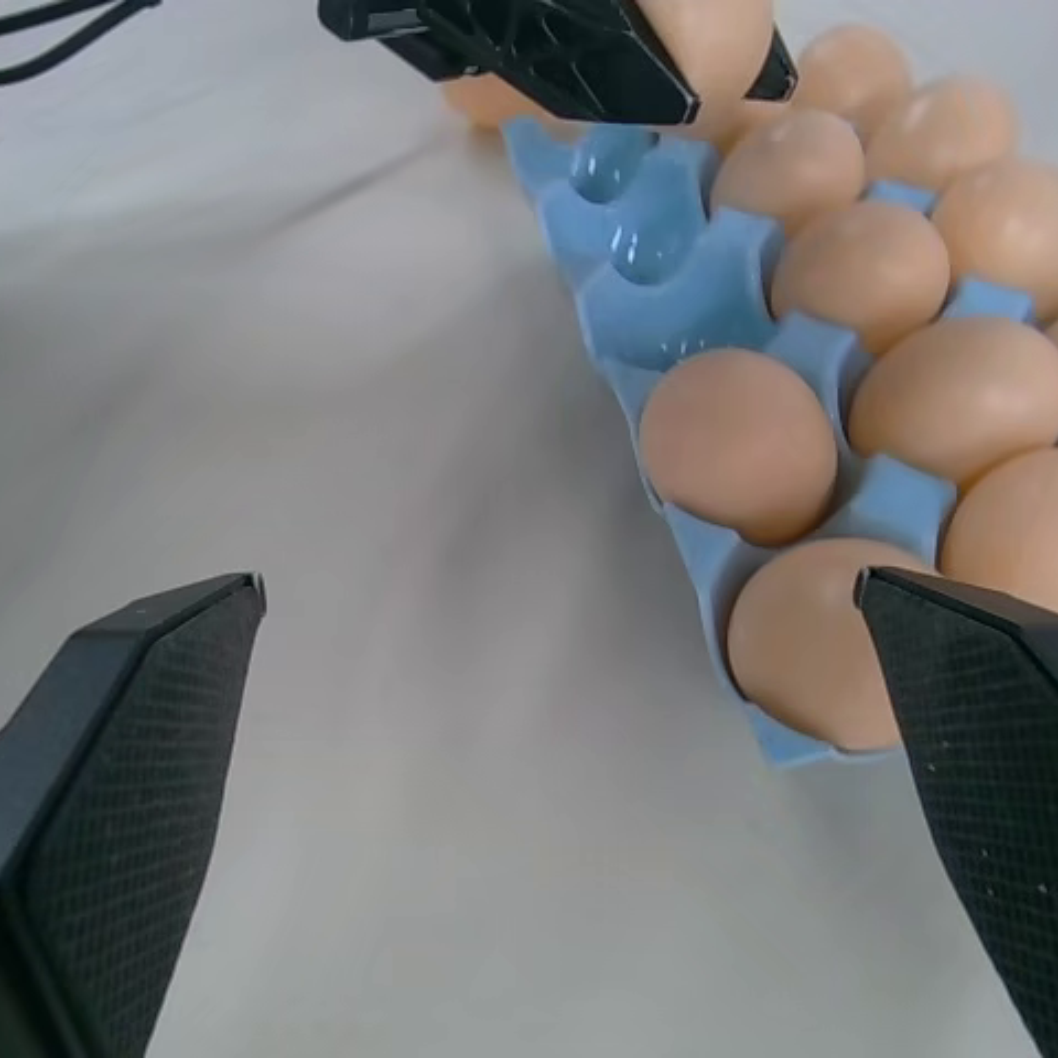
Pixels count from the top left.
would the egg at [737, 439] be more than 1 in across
yes

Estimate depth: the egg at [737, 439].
6.8 in

